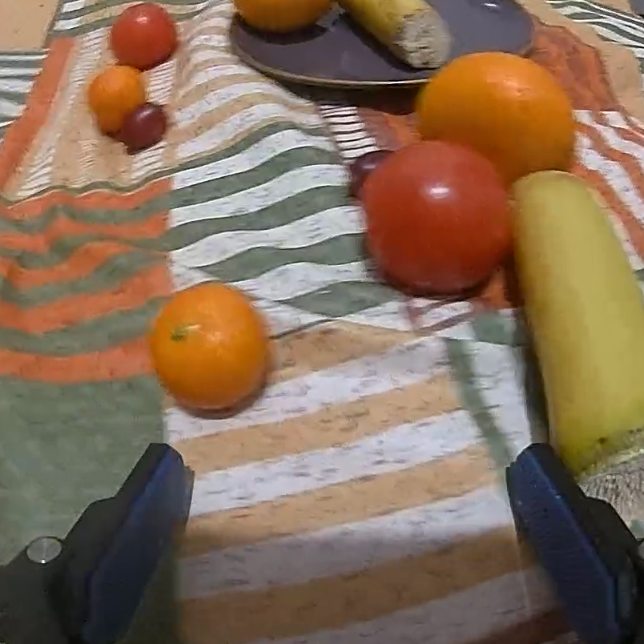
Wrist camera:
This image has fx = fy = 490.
- Of the dark purple plate and the red tomato at (436, 205), which has the smaller depth?
- The red tomato, by the look of it.
- Determine the physical width of the red tomato at (436, 205).
- 45 millimetres wide.
- Give me the range from the camera to the large round orange at (499, 103).
- Its depth is about 151 millimetres.
